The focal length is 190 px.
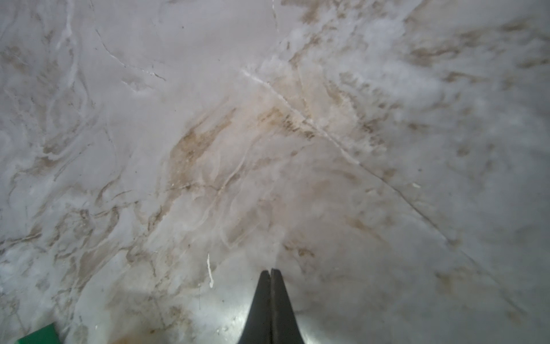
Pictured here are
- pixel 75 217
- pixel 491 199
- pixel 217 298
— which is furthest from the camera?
pixel 75 217

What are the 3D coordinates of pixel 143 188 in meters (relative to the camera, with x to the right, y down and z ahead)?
(-0.093, 0.012, 0.141)

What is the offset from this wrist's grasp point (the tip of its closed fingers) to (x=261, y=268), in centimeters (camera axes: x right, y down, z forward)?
(-0.6, 0.1, 1.3)

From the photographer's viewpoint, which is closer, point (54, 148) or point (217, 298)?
point (217, 298)

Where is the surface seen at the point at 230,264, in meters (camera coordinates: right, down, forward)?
(-0.024, 0.052, 0.115)

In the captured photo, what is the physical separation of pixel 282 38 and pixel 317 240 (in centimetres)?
11.0

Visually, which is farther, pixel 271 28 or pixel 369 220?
pixel 271 28

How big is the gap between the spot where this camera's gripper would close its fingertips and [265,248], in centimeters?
1.7

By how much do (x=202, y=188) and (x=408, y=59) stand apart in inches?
5.14

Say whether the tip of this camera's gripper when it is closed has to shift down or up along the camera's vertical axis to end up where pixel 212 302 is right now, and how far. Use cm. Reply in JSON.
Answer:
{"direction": "down", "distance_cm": 2.4}

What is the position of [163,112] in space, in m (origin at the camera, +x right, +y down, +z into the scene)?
(-0.078, -0.039, 0.140)

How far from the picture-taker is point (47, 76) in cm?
19.2

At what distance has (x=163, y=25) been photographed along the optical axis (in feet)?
0.482

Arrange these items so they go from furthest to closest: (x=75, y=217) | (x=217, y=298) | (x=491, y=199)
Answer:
(x=75, y=217) > (x=217, y=298) > (x=491, y=199)

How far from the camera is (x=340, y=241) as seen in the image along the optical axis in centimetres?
9.7

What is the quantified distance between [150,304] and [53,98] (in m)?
0.203

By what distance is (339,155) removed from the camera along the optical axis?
0.100 meters

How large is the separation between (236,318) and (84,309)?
0.133m

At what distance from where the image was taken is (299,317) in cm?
10.0

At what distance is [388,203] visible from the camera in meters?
0.092

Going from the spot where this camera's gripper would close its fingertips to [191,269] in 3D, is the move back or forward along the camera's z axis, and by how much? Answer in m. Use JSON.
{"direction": "forward", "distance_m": 0.028}

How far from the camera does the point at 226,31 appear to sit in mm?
128

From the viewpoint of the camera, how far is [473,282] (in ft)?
0.263

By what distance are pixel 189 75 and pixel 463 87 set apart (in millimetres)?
154

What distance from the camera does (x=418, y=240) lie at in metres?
0.087

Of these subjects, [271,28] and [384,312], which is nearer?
[384,312]

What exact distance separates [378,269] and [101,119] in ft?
0.724
